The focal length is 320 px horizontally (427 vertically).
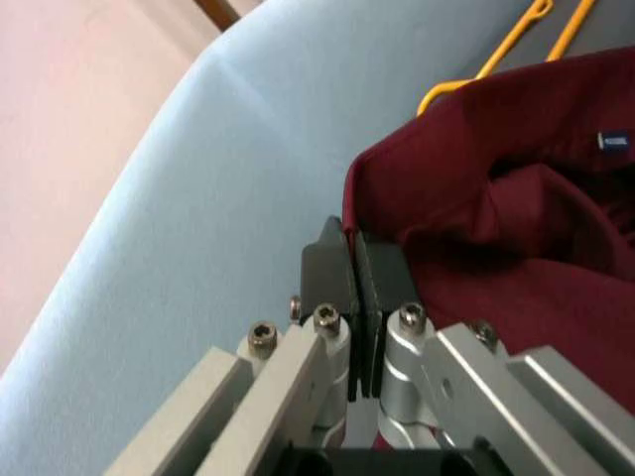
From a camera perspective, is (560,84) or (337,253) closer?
(337,253)

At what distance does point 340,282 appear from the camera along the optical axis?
4.25 inches

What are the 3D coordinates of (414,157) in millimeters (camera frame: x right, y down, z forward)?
(55, -34, 178)

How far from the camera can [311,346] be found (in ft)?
0.26

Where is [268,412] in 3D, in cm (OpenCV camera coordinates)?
(-0.9, 2.6, 6.4)

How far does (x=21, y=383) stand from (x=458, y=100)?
401mm

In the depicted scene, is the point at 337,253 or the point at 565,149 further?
the point at 565,149

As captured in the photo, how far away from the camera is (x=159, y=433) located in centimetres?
6.3

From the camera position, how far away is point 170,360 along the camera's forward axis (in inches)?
14.37

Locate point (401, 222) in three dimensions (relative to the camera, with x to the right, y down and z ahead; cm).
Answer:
(4.9, -0.7, 18.2)

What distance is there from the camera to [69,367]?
0.31m

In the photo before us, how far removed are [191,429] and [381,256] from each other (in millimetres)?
75

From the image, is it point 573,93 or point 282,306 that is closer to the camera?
point 573,93

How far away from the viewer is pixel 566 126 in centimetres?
19.0

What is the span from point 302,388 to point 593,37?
0.41 meters

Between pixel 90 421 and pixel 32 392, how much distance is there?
0.05 metres

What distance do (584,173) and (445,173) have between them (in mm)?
100

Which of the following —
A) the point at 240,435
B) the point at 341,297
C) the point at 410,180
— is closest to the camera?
the point at 240,435

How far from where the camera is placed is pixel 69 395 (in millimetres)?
304

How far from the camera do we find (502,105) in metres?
0.18

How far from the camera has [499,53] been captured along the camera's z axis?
41.4 centimetres

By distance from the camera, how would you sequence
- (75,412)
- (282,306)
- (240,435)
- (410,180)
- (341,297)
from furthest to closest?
(282,306), (75,412), (410,180), (341,297), (240,435)
